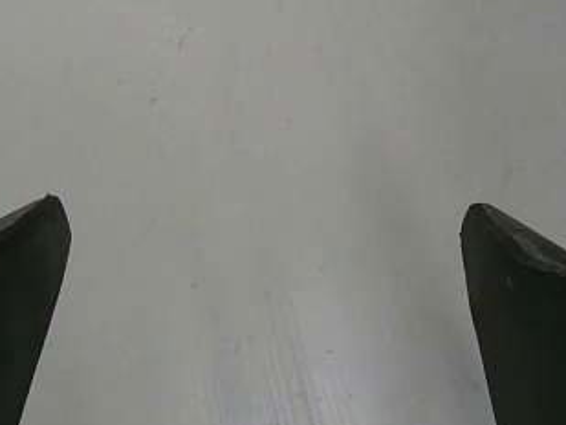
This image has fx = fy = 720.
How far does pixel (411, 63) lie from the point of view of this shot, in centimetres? Around 32.3 cm.
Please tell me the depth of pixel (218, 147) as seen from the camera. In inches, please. I'd say 13.4 in.
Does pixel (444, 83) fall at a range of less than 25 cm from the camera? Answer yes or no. no
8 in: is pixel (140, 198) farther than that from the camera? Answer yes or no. yes
